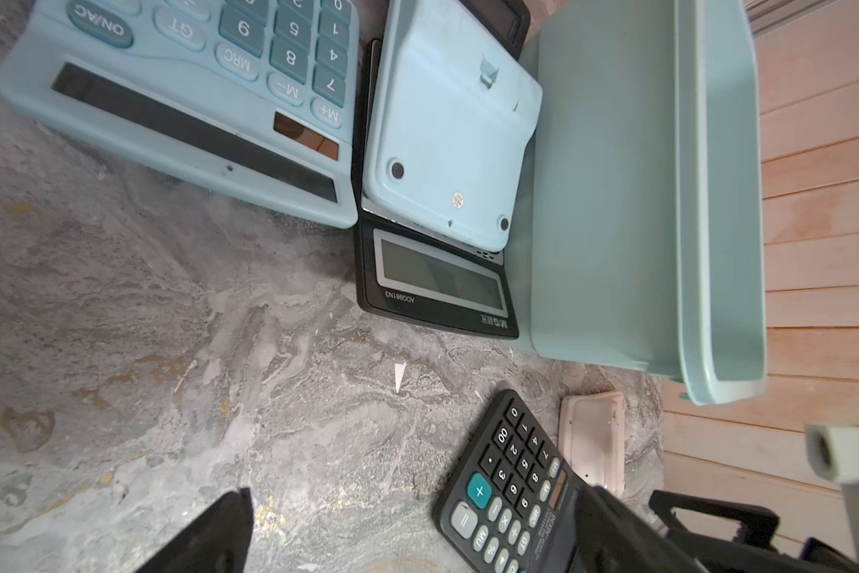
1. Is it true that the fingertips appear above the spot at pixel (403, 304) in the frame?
No.
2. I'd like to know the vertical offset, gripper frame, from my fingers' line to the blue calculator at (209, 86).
Up: 0.100 metres.
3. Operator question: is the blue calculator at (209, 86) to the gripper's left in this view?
Yes.
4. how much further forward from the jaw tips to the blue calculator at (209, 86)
0.102 metres.
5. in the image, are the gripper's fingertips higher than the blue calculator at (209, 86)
No.
